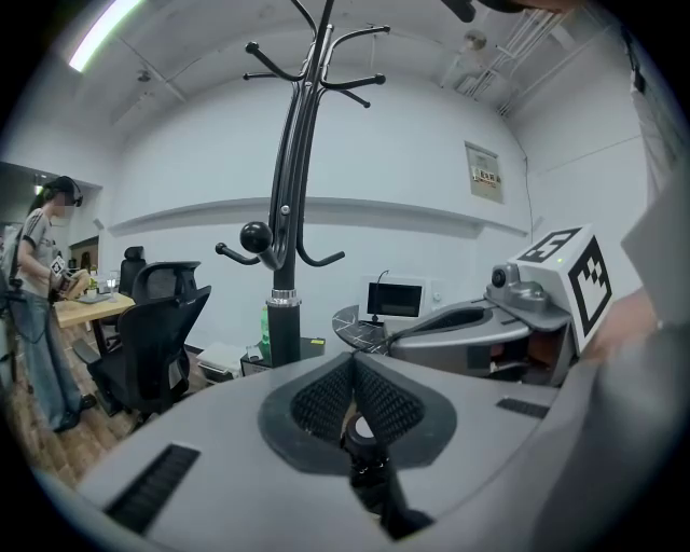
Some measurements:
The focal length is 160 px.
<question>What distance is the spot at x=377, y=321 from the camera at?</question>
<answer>797 millimetres.</answer>
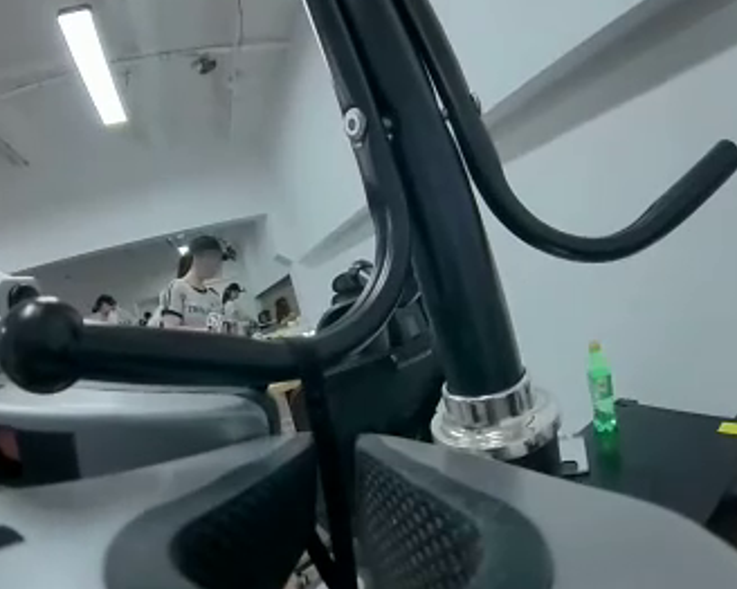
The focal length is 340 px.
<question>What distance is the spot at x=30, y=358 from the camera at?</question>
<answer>61 millimetres.</answer>
